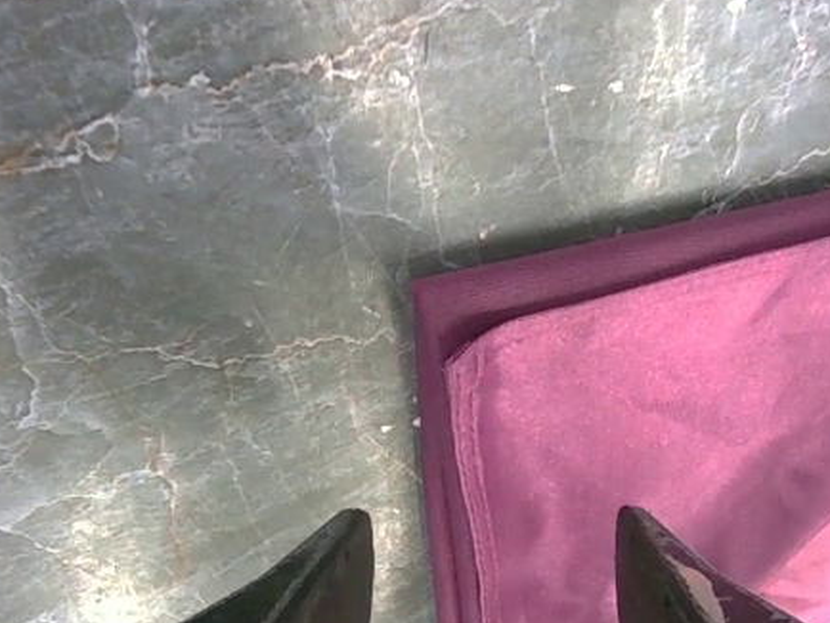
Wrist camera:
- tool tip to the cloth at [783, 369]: 10 centimeters.
